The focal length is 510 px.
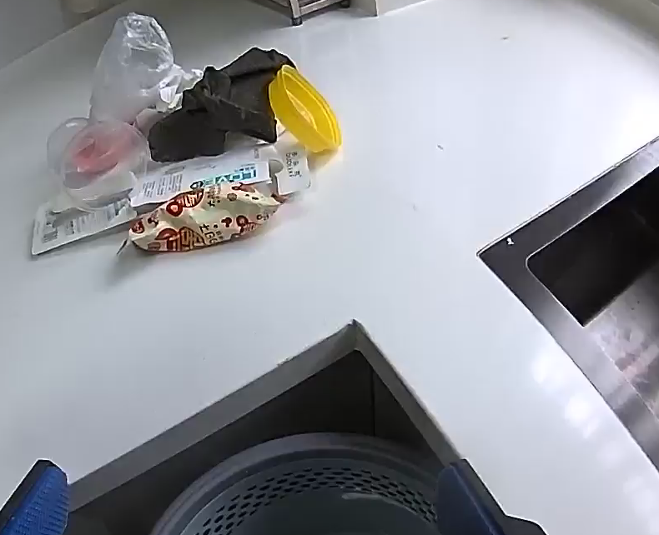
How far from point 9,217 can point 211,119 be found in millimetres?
225

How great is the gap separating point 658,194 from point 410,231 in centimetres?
27.5

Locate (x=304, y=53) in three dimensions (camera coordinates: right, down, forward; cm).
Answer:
(-1.9, -22.8, 51.2)

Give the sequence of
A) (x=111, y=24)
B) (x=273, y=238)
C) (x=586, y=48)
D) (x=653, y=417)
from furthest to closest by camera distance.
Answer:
1. (x=111, y=24)
2. (x=586, y=48)
3. (x=273, y=238)
4. (x=653, y=417)

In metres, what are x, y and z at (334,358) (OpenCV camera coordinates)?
(0.004, 0.059, 0.329)

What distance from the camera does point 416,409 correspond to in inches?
11.16

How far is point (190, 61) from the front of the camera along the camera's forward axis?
0.54 meters

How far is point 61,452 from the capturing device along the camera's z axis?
27.2 centimetres

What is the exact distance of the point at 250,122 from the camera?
1.236ft

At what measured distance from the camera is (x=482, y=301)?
0.31 meters

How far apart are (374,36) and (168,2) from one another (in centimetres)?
33.2

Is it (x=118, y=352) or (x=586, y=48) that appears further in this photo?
(x=586, y=48)

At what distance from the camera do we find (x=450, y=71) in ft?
1.54

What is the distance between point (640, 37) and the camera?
20.23 inches

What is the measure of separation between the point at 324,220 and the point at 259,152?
79 mm

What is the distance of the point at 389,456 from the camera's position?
32.0 cm

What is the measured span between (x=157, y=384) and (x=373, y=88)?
0.33 meters

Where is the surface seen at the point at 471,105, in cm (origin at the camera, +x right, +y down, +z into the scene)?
(12.9, -14.6, 43.2)

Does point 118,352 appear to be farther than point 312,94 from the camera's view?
No

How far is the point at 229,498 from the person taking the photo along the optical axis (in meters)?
0.34

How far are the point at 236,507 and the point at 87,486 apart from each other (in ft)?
0.42

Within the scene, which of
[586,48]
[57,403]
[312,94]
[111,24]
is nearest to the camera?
[57,403]

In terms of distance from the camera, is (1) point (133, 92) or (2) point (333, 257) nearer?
(2) point (333, 257)
